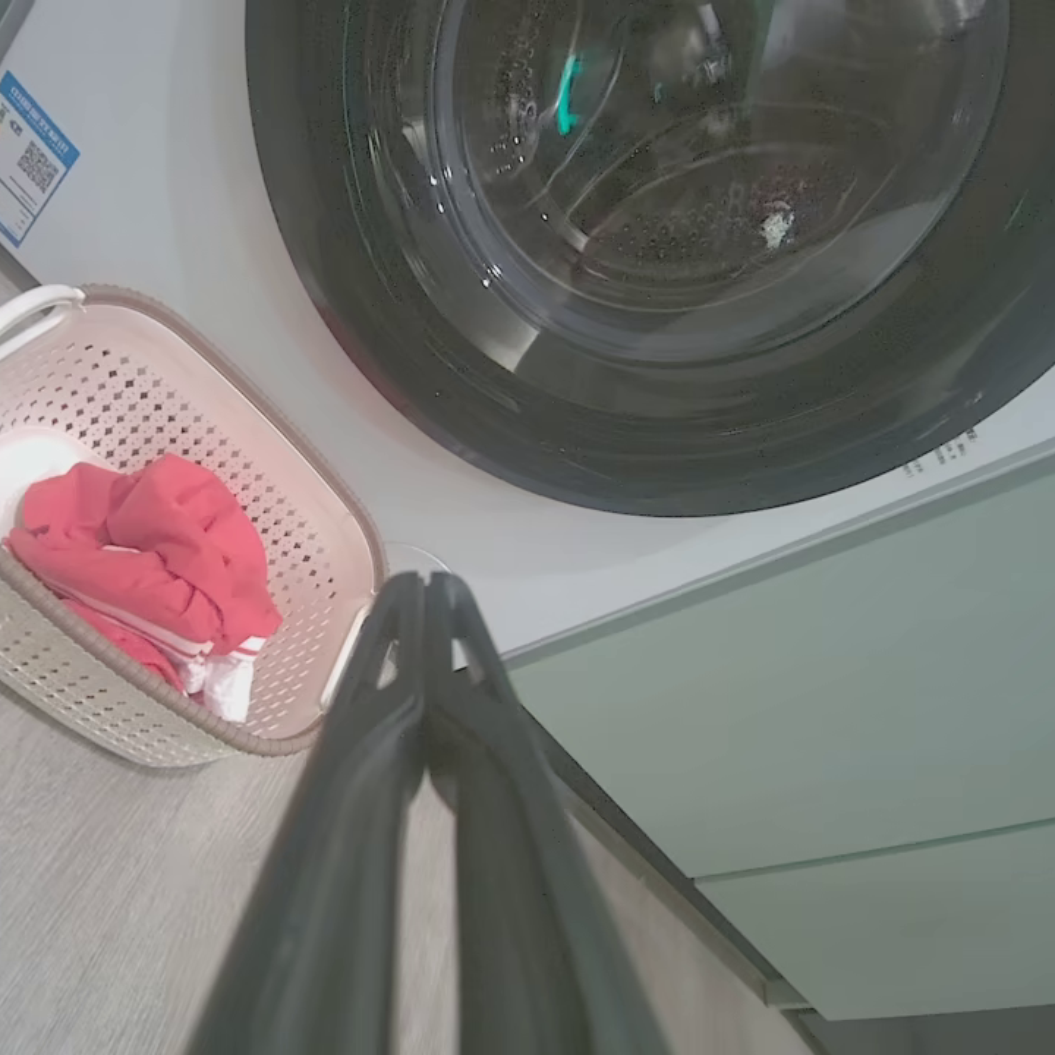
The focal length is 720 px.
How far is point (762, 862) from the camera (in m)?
0.85
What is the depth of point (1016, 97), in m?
0.35
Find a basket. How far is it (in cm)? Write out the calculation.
Position in the image: (85, 375)
Opposite edges: (21, 692), (248, 390)
Span in the image = √((248 - 21)² + (692 - 390)²) = 378 px
Real span ≈ 26.2 cm
Distance = focal length · real span / span in the image = 720 · 26.2 / 378 = 49.9 cm
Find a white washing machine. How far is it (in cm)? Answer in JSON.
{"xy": [677, 276], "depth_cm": 47.9}
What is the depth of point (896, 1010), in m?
1.01
